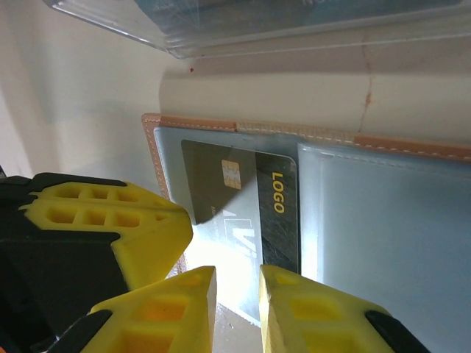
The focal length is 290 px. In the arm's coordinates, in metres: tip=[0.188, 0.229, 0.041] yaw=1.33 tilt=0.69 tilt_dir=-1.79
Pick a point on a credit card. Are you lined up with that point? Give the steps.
Credit card: at (243, 190)
Where the gripper would land if it went straight down: (282, 238)
Error right in the image: about -0.019 m
Error up in the image: about 0.015 m
Image right, in the arm's axes = (cos(yaw), sin(yaw)) = (cos(1.33), sin(1.33)) = (0.238, 0.971)
Image up, in the arm's axes = (-sin(yaw), cos(yaw)) = (-0.971, 0.238)
Move = error right * image right + error up * image up = -0.019 * (0.238, 0.971) + 0.015 * (-0.971, 0.238) = (-0.019, -0.015) m
Target = tip + move = (0.188, 0.229) + (-0.019, -0.015) = (0.169, 0.214) m
Distance to move = sqrt((-0.019)^2 + (-0.015)^2) = 0.024 m
Lined up (within 0.02 m)? 0.024 >= 0.02, so no
